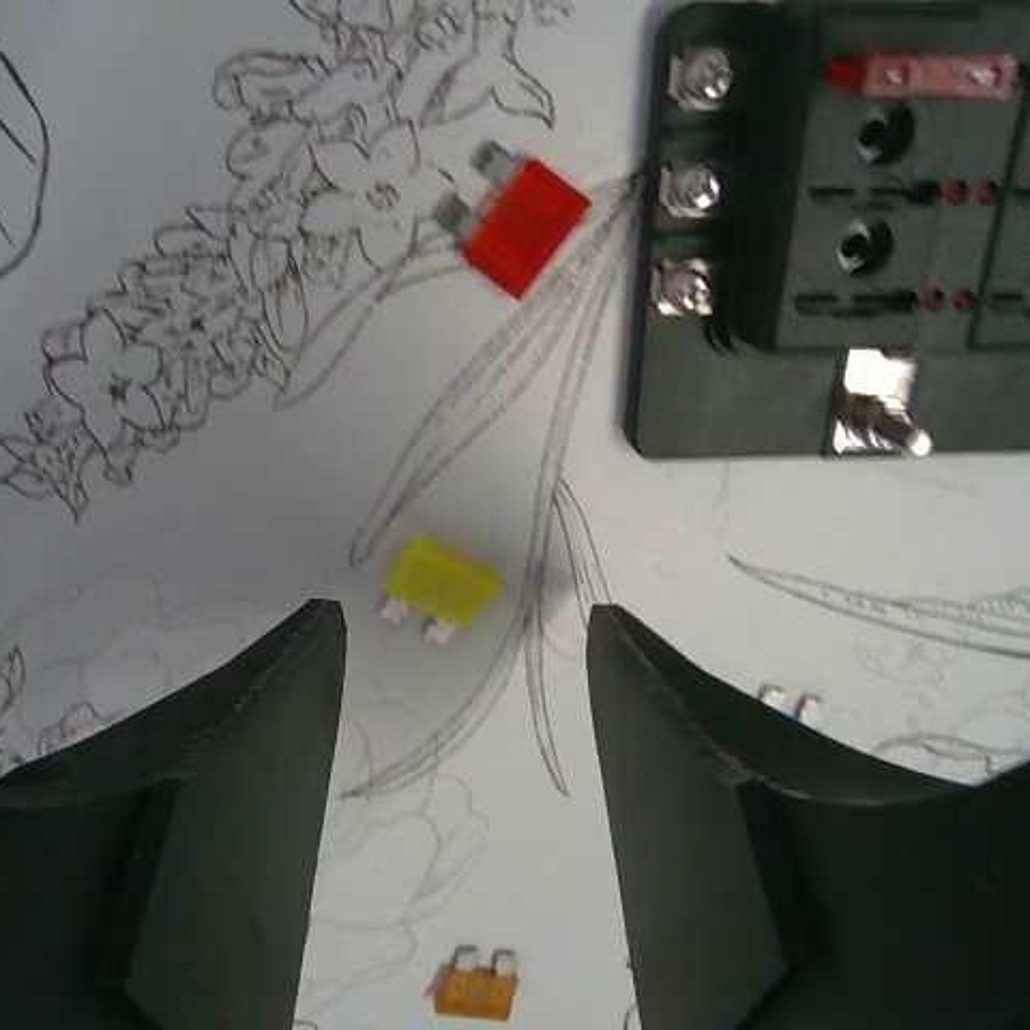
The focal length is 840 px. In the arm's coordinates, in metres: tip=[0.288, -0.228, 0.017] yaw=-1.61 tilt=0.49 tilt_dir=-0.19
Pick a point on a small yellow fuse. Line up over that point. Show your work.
Small yellow fuse: pixel (440, 584)
Going straight down, the gripper lands at: (435, 595)
Error right in the picture ~ 0.001 m
Error up in the picture ~ 0.002 m
Picture right, in the arm's axes = (cos(yaw), sin(yaw)) = (cos(-1.61), sin(-1.61)) = (-0.039, -0.999)
Picture up, in the arm's axes = (-sin(yaw), cos(yaw)) = (0.999, -0.039)
Move = error right * picture right + error up * picture up = 0.001 * (-0.039, -0.999) + 0.002 * (0.999, -0.039) = (0.002, -0.001) m
New position = tip + move = (0.288, -0.228) + (0.002, -0.001) = (0.290, -0.229) m
Distance to move = sqrt(0.002**2 + (-0.001)**2) = 0.002 m
Lined up already (within 0.02 m)? 0.002 < 0.02, so yes
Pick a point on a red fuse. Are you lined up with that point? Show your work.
Red fuse: pixel (531, 213)
Going straight down, the gripper lands at: (435, 595)
Error right in the picture ~ 0.017 m
Error up in the picture ~ 0.068 m
Picture right, in the arm's axes = (cos(yaw), sin(yaw)) = (cos(-1.61), sin(-1.61)) = (-0.039, -0.999)
Picture up, in the arm's axes = (-sin(yaw), cos(yaw)) = (0.999, -0.039)
Move = error right * picture right + error up * picture up = 0.017 * (-0.039, -0.999) + 0.068 * (0.999, -0.039) = (0.067, -0.020) m
New position = tip + move = (0.288, -0.228) + (0.067, -0.020) = (0.355, -0.248) m
Distance to move = sqrt(0.067**2 + (-0.020)**2) = 0.070 m
Lined up (within 0.02 m)? 0.070 >= 0.02, so no
